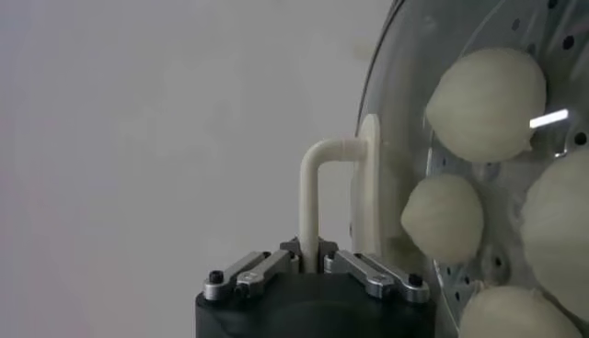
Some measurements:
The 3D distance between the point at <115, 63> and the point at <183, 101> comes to 16.0 cm.
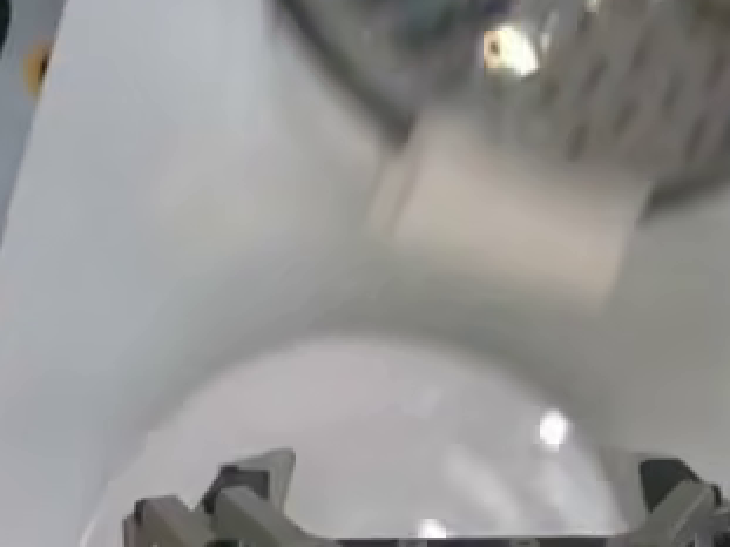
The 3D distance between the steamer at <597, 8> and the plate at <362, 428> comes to 25.2 cm.
